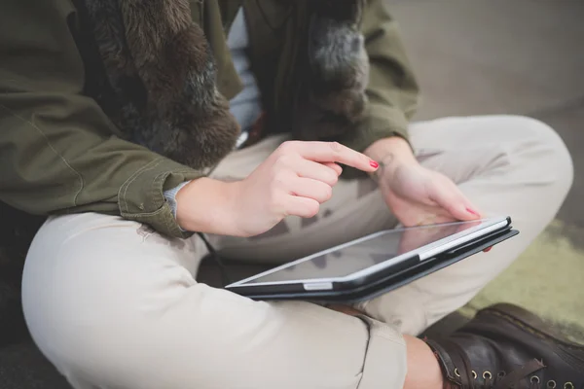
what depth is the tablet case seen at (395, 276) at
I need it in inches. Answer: 30.6
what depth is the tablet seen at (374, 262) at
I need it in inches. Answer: 33.8
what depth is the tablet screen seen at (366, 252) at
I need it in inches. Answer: 36.3
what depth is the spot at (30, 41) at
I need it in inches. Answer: 33.8
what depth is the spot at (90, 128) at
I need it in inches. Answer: 35.6
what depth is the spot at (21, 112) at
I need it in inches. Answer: 33.9
